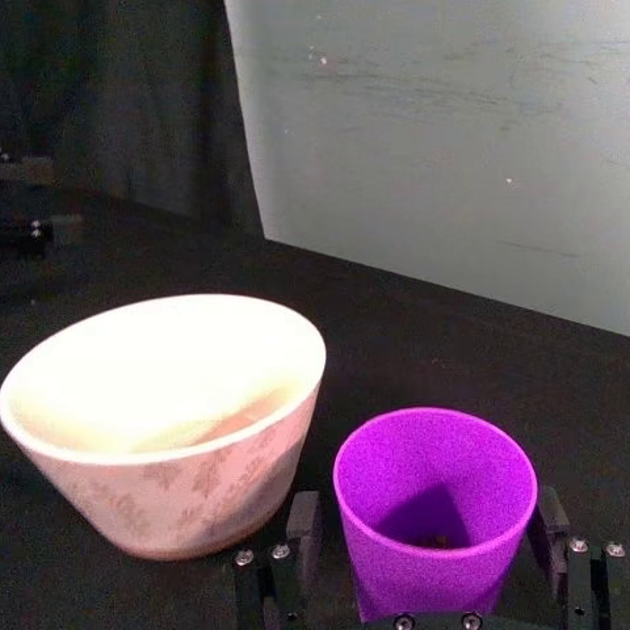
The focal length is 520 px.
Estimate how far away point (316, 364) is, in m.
0.243
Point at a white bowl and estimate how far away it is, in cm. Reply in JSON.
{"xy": [163, 410], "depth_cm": 28.9}
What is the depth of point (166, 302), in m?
0.284
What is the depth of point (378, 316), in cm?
43.3
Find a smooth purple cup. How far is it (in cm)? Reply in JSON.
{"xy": [425, 475], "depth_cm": 16.2}
